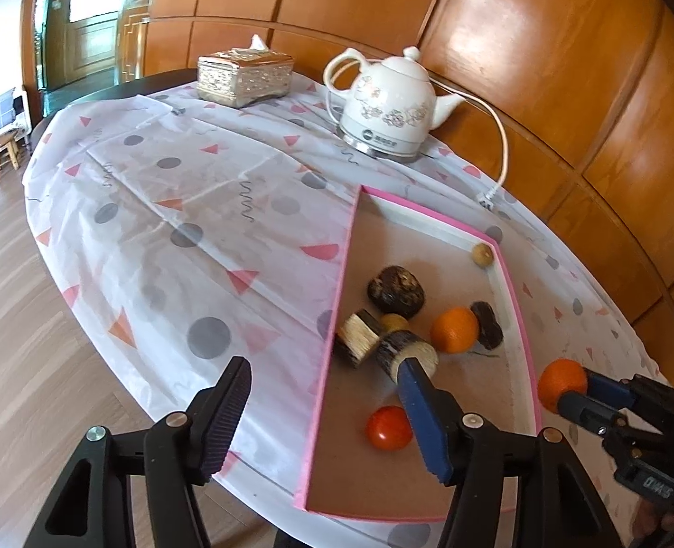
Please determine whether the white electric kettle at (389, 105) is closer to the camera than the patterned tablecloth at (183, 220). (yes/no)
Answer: no
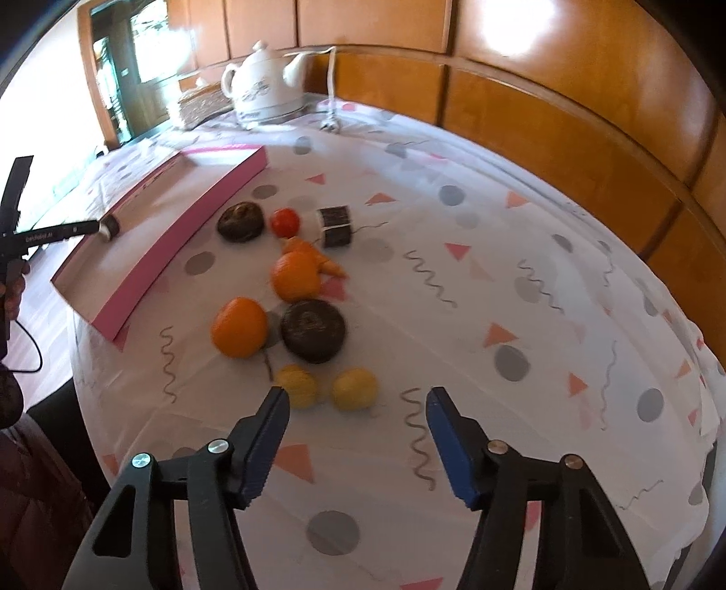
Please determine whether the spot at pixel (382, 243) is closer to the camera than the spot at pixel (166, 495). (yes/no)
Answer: no
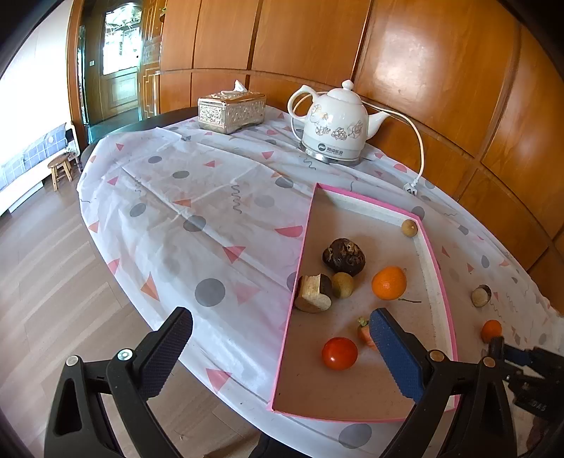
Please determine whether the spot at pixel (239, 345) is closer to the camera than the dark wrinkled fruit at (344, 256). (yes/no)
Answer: yes
